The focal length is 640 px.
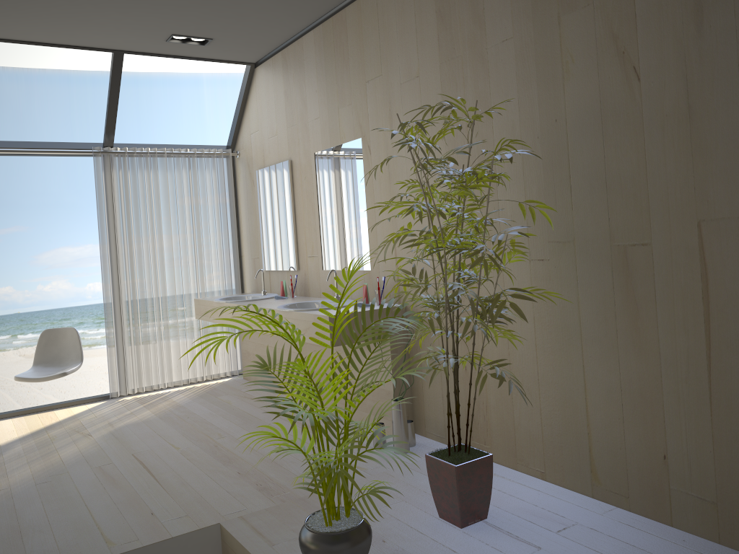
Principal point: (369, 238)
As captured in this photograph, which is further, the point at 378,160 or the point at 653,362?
the point at 378,160

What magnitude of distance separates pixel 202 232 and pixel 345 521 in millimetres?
3936

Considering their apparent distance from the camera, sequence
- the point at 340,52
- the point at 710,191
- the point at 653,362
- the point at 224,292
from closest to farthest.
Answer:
1. the point at 710,191
2. the point at 653,362
3. the point at 340,52
4. the point at 224,292

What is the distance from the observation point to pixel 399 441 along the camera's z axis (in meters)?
2.32

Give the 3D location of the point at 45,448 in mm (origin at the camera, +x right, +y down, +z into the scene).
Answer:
(-2069, 1338, 4075)

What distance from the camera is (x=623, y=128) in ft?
8.30

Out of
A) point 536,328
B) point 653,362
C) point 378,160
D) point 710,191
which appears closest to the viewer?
point 710,191

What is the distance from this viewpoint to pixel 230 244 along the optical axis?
5.89 metres

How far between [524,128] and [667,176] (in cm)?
75

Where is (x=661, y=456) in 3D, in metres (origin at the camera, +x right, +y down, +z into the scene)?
(1.13, 0.84, 2.48)

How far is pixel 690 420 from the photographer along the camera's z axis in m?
2.37

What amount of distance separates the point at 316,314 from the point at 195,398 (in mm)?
2023

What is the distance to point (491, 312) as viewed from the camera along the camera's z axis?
2.39 metres

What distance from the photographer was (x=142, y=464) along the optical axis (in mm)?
3629

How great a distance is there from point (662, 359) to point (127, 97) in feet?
48.7

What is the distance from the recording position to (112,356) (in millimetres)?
5264

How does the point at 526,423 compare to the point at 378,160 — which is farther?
the point at 378,160

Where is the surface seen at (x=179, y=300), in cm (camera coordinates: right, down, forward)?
(-166, 54, 559)

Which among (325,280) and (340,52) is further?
(325,280)

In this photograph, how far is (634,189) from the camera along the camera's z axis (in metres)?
2.50

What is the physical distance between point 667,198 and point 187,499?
252 centimetres

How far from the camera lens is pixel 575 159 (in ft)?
8.97

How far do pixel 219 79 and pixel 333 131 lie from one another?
39.9 feet
